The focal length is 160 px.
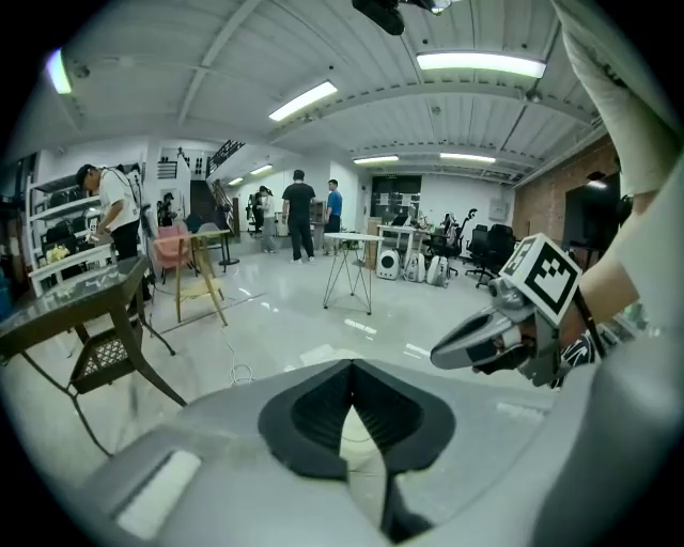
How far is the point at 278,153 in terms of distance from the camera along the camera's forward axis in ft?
11.93

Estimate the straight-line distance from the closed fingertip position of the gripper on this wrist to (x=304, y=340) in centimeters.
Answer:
103.5

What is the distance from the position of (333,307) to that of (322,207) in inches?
123.15

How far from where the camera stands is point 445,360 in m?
0.18

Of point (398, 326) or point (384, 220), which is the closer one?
point (398, 326)

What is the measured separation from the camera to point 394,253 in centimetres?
209.8

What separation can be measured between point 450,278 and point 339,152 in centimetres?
381.0

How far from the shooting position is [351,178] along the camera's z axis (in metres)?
4.04

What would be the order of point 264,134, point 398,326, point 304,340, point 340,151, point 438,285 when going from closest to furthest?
1. point 304,340
2. point 398,326
3. point 438,285
4. point 264,134
5. point 340,151

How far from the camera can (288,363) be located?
0.82 meters

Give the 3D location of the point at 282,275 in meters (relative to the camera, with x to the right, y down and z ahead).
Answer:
(-0.874, -0.007, 2.192)

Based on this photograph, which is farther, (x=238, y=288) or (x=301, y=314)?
(x=238, y=288)

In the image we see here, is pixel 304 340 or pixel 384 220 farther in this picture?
pixel 384 220

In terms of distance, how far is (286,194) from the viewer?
2319mm

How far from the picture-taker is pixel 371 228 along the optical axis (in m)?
2.54

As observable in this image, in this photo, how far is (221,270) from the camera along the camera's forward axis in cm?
224.6

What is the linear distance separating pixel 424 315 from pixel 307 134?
3981 mm

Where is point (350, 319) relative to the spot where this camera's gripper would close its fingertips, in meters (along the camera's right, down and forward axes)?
(0.035, 0.308, 1.174)

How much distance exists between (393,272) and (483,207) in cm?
381.3

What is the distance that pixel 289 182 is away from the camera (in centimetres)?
404.0

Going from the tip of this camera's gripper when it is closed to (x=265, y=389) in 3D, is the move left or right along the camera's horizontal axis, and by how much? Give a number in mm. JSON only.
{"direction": "left", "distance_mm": 51}

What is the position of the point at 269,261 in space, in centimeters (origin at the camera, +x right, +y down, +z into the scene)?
(-140.8, -27.2, 287.4)

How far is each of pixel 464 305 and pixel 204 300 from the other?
109.82 inches

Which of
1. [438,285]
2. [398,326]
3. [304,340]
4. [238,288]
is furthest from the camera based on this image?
[438,285]

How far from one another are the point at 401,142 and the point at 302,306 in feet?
12.94

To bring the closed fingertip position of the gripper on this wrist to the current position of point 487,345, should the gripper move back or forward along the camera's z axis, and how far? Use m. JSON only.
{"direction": "forward", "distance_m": 0.025}

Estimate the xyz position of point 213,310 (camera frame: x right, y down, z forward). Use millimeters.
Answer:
(-1195, 317, 1216)
